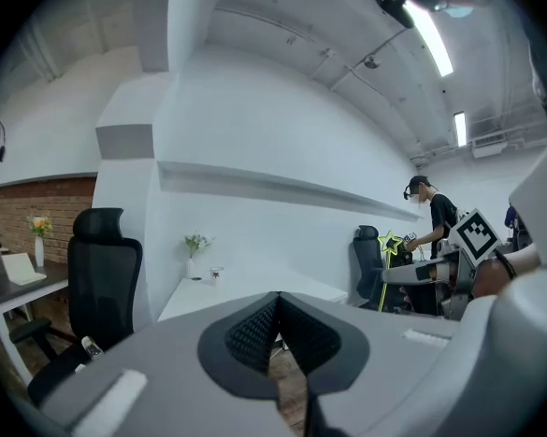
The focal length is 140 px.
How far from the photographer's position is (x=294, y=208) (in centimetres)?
122.3

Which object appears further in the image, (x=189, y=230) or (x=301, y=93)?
(x=301, y=93)

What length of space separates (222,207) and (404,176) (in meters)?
3.365

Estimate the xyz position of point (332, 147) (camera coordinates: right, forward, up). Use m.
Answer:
(0.597, 1.294, 0.736)

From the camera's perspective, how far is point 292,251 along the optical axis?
116.5 centimetres

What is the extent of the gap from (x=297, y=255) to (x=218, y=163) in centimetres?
94.0

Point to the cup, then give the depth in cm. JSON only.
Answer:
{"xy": [218, 275], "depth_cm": 69.9}

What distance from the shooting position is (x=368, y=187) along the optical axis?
4.906ft

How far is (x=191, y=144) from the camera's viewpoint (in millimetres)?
785

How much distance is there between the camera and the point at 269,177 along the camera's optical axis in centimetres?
105.7

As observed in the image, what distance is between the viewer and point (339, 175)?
128.3cm

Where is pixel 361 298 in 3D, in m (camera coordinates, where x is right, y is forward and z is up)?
(1.130, 1.484, -1.029)

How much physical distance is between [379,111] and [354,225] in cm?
215.2

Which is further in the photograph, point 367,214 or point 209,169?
point 367,214

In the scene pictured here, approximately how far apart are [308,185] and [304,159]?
0.225 meters

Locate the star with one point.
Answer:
[387, 246]

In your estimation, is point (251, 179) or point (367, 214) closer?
point (251, 179)

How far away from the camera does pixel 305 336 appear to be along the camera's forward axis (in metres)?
0.070

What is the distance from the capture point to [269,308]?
87 millimetres
